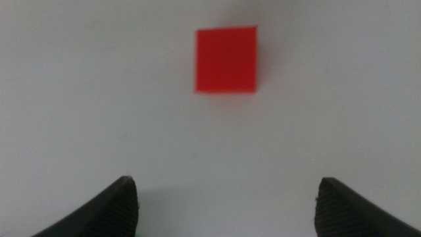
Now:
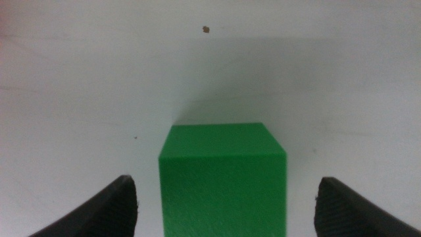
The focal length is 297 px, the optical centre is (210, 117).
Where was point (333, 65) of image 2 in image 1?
[166, 200]
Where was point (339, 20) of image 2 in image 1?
[162, 178]
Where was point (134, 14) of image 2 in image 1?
[67, 191]
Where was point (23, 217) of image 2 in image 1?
out of view
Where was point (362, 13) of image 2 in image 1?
[172, 173]
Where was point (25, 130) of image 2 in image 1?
out of view
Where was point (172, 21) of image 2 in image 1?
[84, 191]
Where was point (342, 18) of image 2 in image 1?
[163, 177]
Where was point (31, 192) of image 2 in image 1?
out of view
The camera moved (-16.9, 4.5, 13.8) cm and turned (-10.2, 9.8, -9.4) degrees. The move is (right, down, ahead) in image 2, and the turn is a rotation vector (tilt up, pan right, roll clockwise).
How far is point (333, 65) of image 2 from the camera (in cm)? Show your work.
Match in image 1: (166, 200)
Lens distortion: small
With the camera's turn undone = (166, 200) rotated by (10.2, -9.8, 9.4) degrees = (106, 135)
Shift in x = 106 − 333 = -227 px
Pixels from centre = 106 − 210 = -104 px
Depth = (focal length × move right − pixels from centre × move ahead) / shift = (297 × (-16.9) − (-104) × 13.8) / (-227) = (-5019.3 − (-1435.2)) / (-227) = -3584.1 / (-227) = 15.8 cm
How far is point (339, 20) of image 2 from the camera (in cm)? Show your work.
Match in image 1: (162, 178)
Lens distortion: small
With the camera's turn undone = (162, 178) rotated by (10.2, -9.8, 9.4) degrees = (104, 113)
Shift in x = 104 − 339 = -235 px
Pixels from centre = 104 − 210 = -106 px
Depth = (focal length × move right − pixels from centre × move ahead) / shift = (297 × (-16.9) − (-106) × 13.8) / (-235) = (-5019.3 − (-1462.8)) / (-235) = -3556.5 / (-235) = 15.1 cm
